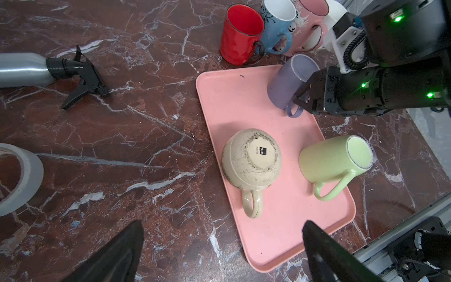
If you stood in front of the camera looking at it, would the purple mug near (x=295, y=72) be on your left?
Yes.

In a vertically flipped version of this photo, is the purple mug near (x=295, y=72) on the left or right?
Right.

